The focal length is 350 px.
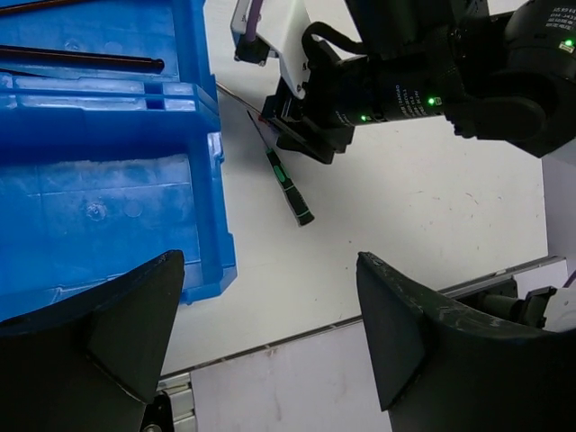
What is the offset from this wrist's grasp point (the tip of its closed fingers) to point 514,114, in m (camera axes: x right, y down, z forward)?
(0.142, -0.078, 0.056)

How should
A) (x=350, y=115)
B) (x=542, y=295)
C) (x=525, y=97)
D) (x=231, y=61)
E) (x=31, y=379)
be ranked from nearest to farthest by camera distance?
(x=31, y=379) < (x=525, y=97) < (x=350, y=115) < (x=231, y=61) < (x=542, y=295)

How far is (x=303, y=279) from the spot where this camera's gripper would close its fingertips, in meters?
0.296

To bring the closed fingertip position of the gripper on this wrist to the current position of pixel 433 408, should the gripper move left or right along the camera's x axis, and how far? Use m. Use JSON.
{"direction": "right", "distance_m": 0.038}

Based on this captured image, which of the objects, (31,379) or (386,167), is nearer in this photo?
(31,379)

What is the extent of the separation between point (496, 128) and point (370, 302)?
0.164 metres

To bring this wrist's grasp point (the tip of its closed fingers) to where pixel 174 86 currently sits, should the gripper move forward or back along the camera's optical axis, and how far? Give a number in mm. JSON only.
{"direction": "forward", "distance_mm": 109}

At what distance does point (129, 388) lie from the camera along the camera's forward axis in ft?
0.322

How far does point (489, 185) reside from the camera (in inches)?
24.02

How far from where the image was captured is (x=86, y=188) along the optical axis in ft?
1.076

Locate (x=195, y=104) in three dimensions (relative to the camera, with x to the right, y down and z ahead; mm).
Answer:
(-65, -87, 267)

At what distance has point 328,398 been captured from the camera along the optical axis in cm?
45.2

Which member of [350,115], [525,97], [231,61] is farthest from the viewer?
[231,61]

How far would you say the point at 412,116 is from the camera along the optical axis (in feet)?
0.881

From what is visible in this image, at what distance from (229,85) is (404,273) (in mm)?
352

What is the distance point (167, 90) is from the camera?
256mm

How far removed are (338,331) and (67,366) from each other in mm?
422

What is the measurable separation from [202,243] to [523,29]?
0.308 m

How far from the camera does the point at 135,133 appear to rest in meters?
0.299

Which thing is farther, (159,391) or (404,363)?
(159,391)

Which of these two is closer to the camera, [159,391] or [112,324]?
[112,324]

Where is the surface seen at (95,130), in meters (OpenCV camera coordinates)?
(-0.149, -0.071, 0.281)

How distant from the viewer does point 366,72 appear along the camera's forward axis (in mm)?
265

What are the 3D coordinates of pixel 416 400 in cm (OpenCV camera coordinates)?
(3.2, 4.3, 8.3)

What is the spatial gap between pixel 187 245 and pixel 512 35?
31.7 centimetres

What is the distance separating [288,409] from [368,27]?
1.338 feet

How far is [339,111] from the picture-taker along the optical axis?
29.3 centimetres
